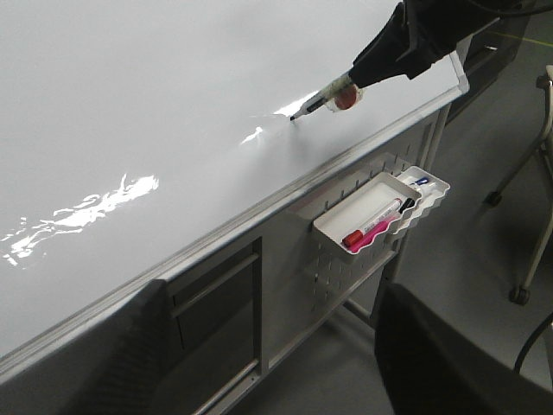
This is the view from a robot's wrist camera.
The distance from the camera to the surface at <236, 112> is 18.0 in.
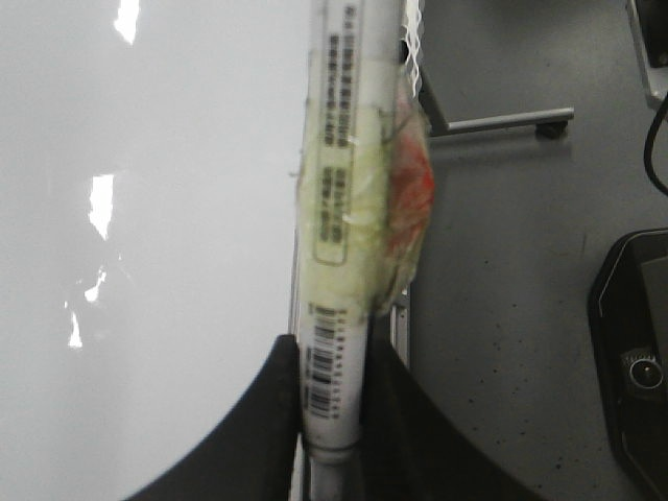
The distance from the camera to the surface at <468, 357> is 44.4 in.
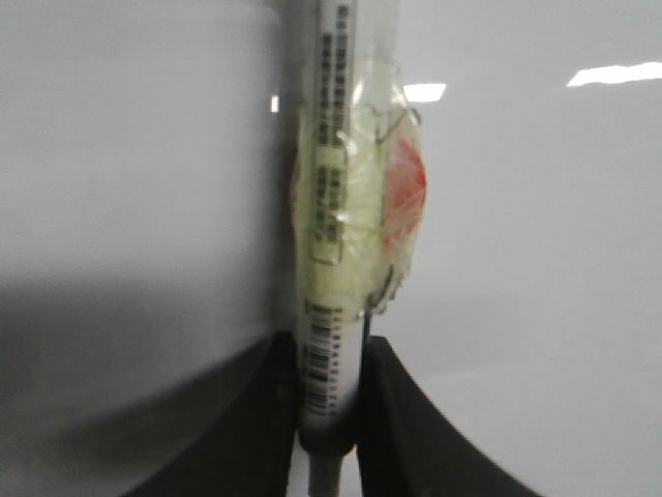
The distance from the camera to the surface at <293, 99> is 4.2 in.
